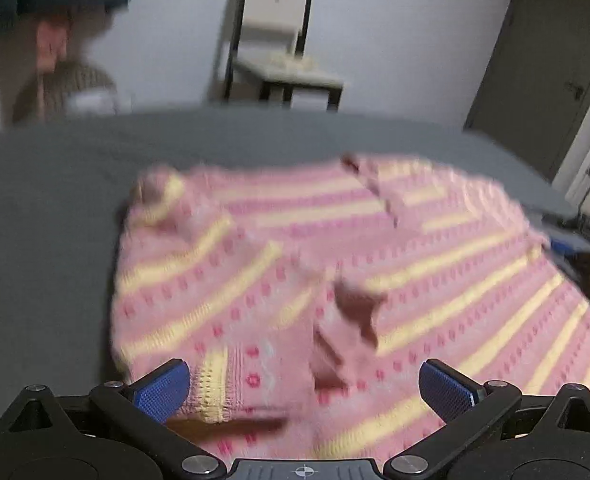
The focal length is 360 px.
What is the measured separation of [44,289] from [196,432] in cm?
14.6

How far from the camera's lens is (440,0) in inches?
67.19

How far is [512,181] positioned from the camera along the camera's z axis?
20.67 inches

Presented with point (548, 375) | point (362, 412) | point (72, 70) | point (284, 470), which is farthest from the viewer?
point (72, 70)

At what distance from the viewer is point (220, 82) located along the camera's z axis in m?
1.536

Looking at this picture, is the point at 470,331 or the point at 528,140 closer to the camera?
the point at 470,331

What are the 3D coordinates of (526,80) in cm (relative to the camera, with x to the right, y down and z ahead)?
(166.7, -122.4, 204.4)

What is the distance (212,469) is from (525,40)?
2987 millimetres

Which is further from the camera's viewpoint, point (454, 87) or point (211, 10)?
point (454, 87)

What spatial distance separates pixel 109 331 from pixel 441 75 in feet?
8.135

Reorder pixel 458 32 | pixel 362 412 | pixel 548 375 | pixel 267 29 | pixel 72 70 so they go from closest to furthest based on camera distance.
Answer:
pixel 362 412 → pixel 548 375 → pixel 72 70 → pixel 267 29 → pixel 458 32

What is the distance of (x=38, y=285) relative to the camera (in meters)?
0.199

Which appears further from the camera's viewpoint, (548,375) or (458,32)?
(458,32)

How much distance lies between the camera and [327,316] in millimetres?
224

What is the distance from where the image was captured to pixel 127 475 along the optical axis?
0.049 metres

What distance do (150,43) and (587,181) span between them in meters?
2.387

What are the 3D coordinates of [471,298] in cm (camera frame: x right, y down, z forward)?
(14.5, 4.5, 26.6)

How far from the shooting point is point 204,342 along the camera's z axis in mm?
184

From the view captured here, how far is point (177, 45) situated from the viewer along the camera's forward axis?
1.331 meters

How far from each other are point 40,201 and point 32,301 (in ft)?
0.405

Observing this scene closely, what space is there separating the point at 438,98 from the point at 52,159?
8.009 feet

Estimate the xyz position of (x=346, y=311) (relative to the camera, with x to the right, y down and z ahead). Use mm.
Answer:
(34, 47, 231)

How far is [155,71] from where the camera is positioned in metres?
1.363
